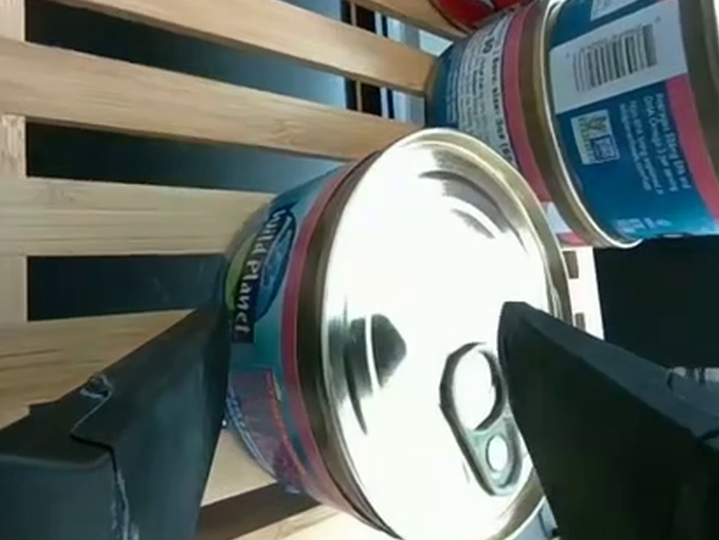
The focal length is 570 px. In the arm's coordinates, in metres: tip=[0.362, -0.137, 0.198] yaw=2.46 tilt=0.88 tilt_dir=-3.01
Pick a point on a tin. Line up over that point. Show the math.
Tin: at (377, 335)
Going straight down, the gripper lands at: (379, 331)
Offset right in the image ≈ -0.001 m
Offset up in the image ≈ -0.001 m
Image right, in the arm's axes = (cos(yaw), sin(yaw)) = (cos(2.46), sin(2.46)) = (-0.777, 0.630)
Image up, in the arm's axes = (-sin(yaw), cos(yaw)) = (-0.630, -0.777)
Move = offset right * image right + offset up * image up = -0.001 * (-0.777, 0.630) + (-0.001) * (-0.630, -0.777) = (0.001, 0.000) m
Goal = tip + move = (0.362, -0.137) + (0.001, 0.000) = (0.363, -0.137) m
Length of the move = sqrt(0.001^2 + 0.000^2) = 0.001 m
Lined up before moving (within 0.02 m)? 0.001 < 0.02, so yes
